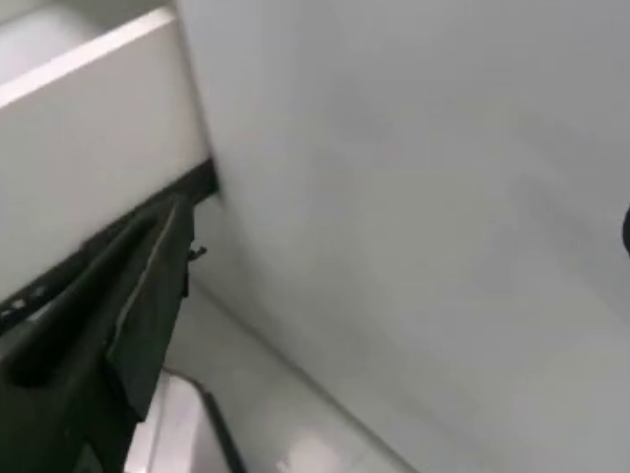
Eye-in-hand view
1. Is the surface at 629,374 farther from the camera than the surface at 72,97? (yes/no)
no
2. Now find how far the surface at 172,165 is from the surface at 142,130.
4.6 centimetres
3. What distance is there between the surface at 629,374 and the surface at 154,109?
34.3 centimetres
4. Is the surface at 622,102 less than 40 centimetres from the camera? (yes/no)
yes
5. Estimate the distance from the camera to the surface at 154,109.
41.8 centimetres
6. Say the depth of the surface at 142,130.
42.1 centimetres
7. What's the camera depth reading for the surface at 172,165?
46.1 centimetres
